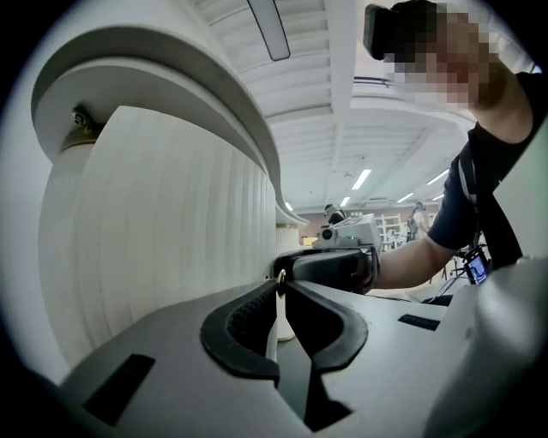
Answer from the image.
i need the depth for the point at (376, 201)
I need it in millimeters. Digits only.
4750
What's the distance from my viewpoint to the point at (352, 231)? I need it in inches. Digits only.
6.8
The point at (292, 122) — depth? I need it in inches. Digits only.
68.9
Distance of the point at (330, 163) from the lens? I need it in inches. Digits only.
122.6
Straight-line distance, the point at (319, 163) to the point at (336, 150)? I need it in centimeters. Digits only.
73.1
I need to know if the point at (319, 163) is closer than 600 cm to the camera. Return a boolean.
true
